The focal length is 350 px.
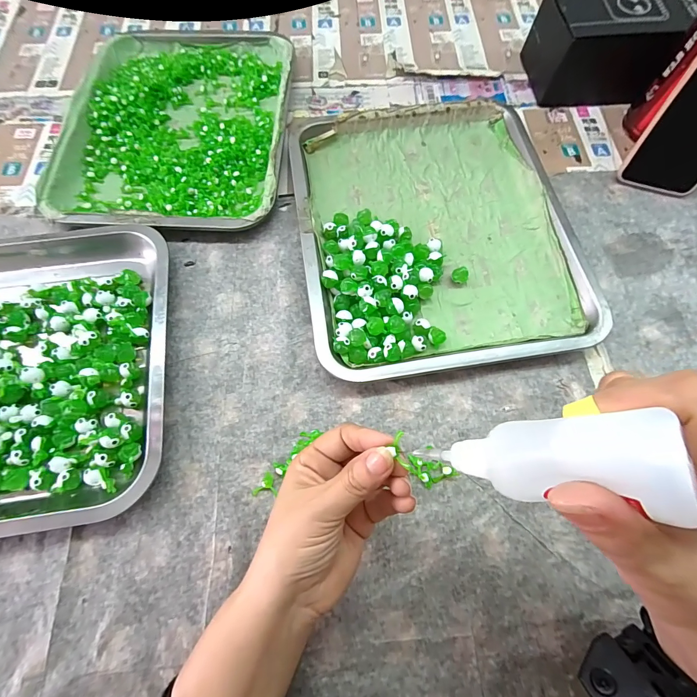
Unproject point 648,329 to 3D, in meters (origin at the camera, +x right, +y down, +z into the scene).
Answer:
(0.279, -0.018, 0.324)

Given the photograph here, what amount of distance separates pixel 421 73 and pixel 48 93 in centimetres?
46.8

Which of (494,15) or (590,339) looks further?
(494,15)

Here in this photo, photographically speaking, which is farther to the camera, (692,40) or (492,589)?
(692,40)

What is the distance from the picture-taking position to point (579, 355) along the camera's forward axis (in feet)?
1.031

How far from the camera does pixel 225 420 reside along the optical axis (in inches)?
11.57

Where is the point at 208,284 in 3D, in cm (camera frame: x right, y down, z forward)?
(-13.7, -6.3, 34.0)

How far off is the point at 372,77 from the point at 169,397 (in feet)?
1.492

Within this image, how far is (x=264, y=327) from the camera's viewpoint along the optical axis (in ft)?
1.062

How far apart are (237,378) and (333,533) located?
0.164 m

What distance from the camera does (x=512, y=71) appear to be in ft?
1.473

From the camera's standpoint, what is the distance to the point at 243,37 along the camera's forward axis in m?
0.446

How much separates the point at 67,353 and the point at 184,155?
235 mm

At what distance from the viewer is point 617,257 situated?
352 mm

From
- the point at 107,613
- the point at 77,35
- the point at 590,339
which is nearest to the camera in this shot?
the point at 107,613

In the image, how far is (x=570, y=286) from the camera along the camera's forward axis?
33.0 cm

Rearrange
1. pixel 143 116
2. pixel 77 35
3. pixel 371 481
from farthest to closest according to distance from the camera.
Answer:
pixel 77 35
pixel 143 116
pixel 371 481

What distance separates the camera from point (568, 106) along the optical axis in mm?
431

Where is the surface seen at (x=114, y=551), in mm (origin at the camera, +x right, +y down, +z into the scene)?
(-174, 151, 259)

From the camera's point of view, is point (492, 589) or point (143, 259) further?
point (143, 259)

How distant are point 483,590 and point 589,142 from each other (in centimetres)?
48.0

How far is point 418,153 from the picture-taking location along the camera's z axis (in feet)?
1.311

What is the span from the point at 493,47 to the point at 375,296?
16.78 inches
